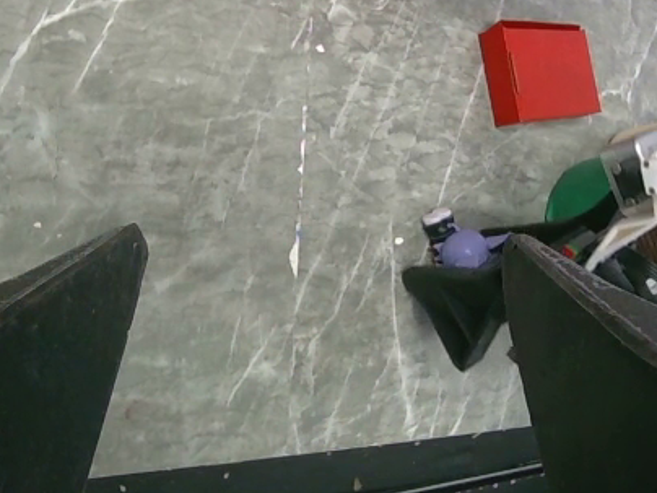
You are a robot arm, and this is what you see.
Side offset from my fingertips to the flat red box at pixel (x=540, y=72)?

Right: 16.7 centimeters.

Side offset from my fingertips to the purple pointed-ear toy?

Right: 8.4 centimeters.

Question for the scene: gripper goes 40 centimeters ahead in its facing direction — is the purple pointed-ear toy still beyond it?

No.

